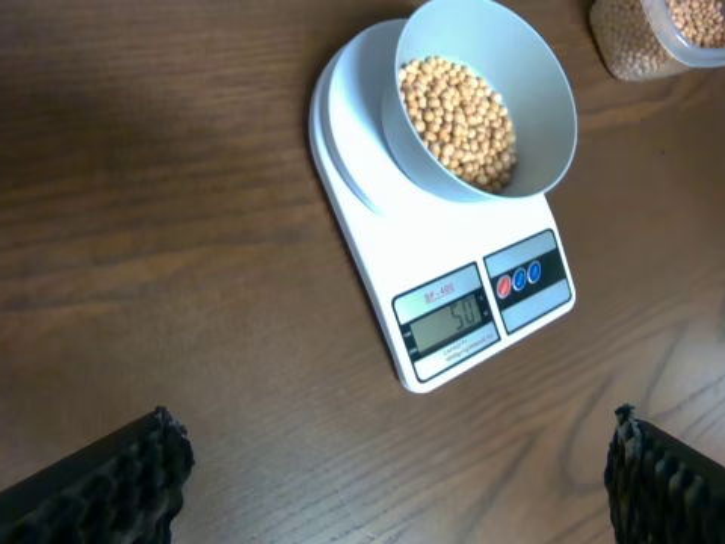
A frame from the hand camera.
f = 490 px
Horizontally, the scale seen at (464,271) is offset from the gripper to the right.
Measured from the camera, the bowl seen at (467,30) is 0.296 m away.
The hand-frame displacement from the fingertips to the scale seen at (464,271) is 0.040 m right, 0.067 m down and 0.215 m forward.
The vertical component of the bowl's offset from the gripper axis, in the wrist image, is 0.073 m up.
